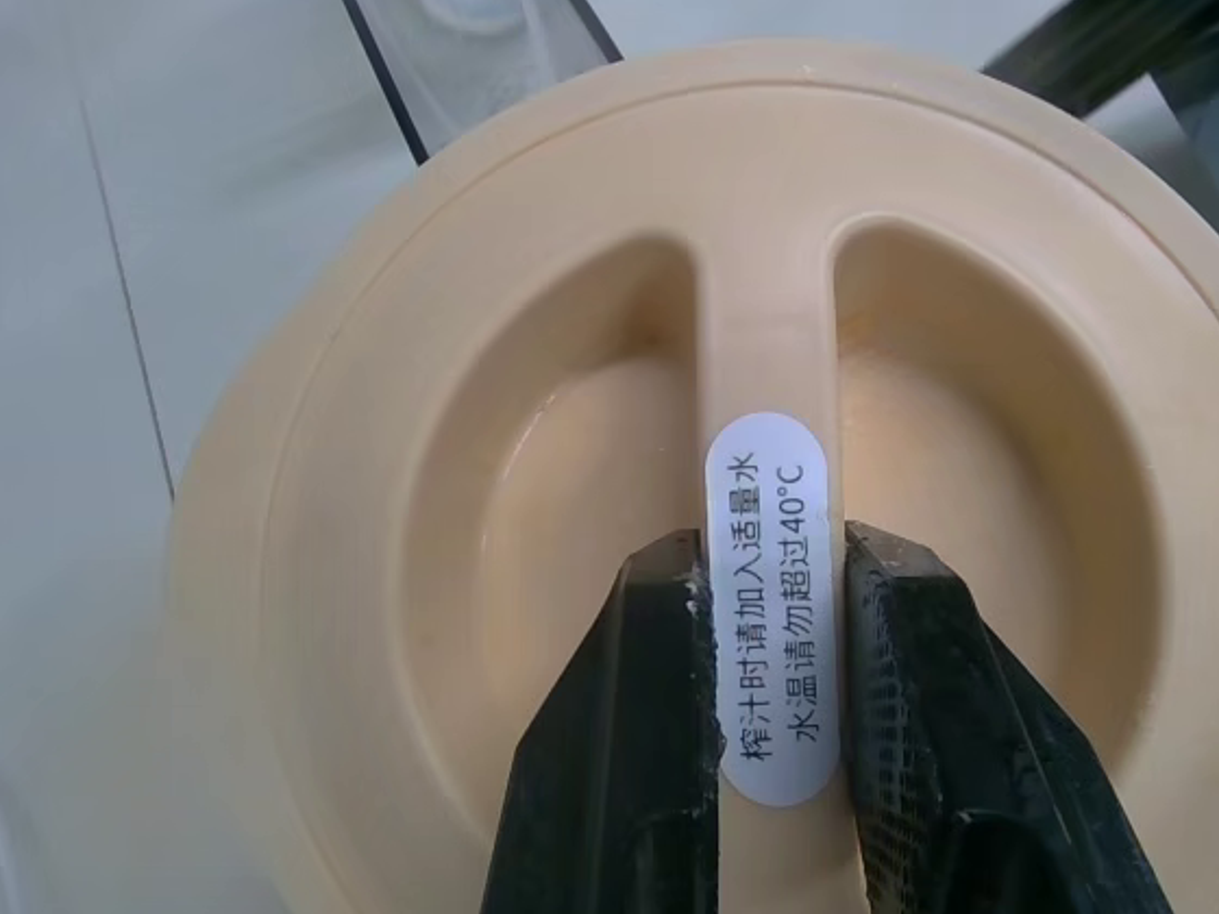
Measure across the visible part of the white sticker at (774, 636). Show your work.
True span ~ 4.1 cm
Endpoints: (764, 413), (782, 807)
Span in the image = sqrt((782 - 764)**2 + (807 - 413)**2) = 394 px
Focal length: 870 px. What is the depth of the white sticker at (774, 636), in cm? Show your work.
Depth = focal length * true span / span in the image = 870 * 4.1 / 394 = 9.1 cm
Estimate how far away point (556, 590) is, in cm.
11.3
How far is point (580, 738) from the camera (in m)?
0.07
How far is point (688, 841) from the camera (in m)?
0.06
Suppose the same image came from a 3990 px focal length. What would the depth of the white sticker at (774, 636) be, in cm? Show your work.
Depth = focal length * true span / span in the image = 3990 * 4.1 / 394 = 41.5 cm
